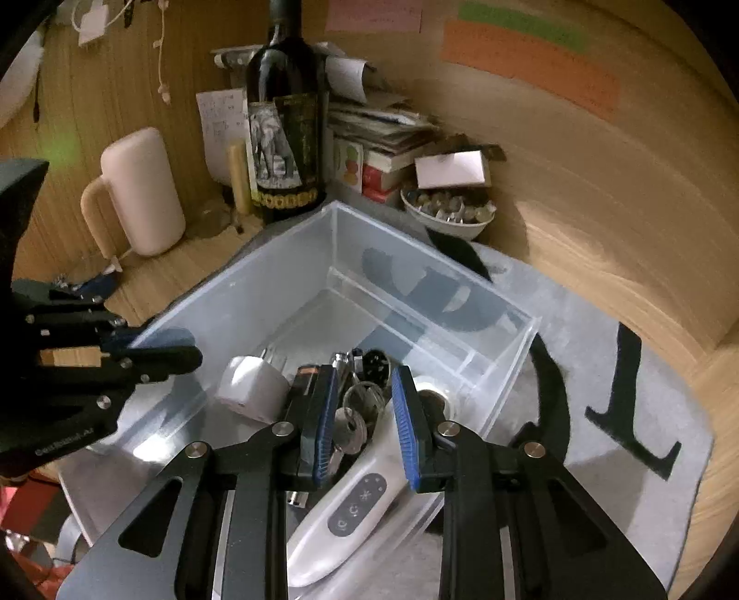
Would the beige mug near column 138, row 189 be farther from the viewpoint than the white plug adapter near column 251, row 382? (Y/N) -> Y.
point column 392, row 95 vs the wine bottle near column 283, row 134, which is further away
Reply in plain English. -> Between point column 392, row 95 and the wine bottle near column 283, row 134, the more distant from the lens is point column 392, row 95.
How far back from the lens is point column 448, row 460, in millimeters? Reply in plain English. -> From the lens, point column 448, row 460 is about 71 mm away.
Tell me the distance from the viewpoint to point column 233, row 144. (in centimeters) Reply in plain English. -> Point column 233, row 144 sits 27.8 cm from the camera.
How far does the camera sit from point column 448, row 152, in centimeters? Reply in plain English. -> The depth of point column 448, row 152 is 24.7 cm.
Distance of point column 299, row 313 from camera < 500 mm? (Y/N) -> Y.
